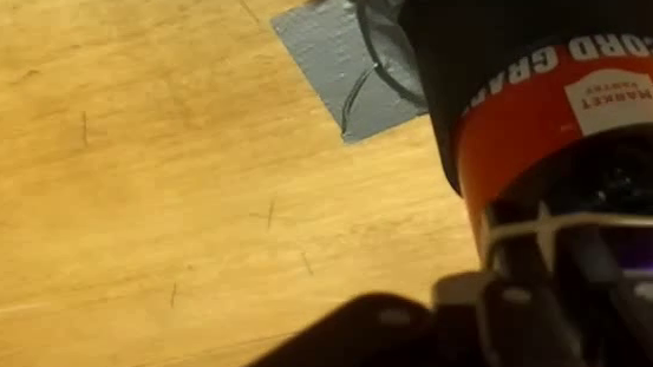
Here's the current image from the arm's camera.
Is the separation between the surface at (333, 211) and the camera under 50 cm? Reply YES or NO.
YES
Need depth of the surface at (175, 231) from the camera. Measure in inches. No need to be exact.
14 in
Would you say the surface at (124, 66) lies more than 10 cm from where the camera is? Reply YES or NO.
YES
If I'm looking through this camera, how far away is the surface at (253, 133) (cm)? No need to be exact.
33 cm
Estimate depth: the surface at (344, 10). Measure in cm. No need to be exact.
29 cm
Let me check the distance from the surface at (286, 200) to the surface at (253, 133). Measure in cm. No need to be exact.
4 cm
